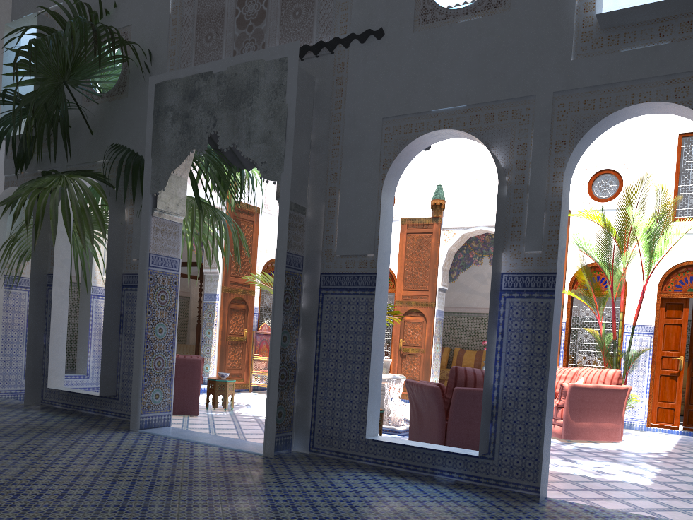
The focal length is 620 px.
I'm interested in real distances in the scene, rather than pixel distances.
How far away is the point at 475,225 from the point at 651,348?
2621 mm

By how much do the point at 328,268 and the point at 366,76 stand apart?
113 centimetres

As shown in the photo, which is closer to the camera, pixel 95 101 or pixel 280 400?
pixel 280 400

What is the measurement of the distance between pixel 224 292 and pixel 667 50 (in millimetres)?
6039

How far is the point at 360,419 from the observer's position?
3.51 m

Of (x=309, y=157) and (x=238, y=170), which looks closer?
(x=309, y=157)

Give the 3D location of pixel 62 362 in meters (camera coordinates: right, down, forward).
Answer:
(-2.32, 0.84, 4.98)

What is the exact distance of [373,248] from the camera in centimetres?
363

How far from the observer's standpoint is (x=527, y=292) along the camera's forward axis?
3134mm

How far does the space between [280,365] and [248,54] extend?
188cm

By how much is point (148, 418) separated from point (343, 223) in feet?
6.25

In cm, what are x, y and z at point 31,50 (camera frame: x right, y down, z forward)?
(-201, -131, 419)

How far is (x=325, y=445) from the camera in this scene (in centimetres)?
361

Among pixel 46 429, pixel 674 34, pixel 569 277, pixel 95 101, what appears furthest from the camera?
pixel 569 277

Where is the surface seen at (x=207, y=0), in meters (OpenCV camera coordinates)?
(-0.96, -1.77, 4.62)

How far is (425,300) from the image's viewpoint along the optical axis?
8367 millimetres

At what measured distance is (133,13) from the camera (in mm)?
5022

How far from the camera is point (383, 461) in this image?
11.1 ft

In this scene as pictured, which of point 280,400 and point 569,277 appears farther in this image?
point 569,277

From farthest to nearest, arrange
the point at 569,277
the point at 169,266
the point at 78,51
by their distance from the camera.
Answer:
1. the point at 569,277
2. the point at 78,51
3. the point at 169,266

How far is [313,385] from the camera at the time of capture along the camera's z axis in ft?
12.2

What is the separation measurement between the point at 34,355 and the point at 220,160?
7.38 feet

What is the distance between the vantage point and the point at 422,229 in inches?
336
